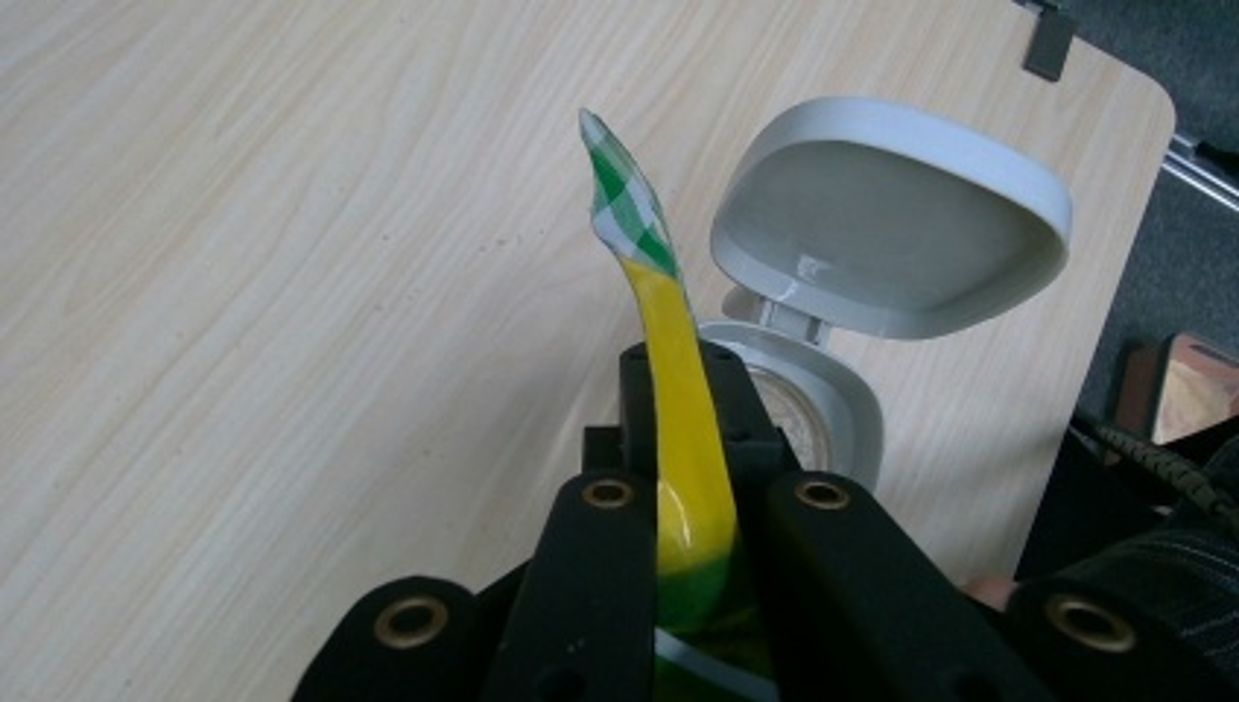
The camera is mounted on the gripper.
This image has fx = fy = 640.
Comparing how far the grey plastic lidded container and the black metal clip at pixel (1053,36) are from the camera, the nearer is the grey plastic lidded container.
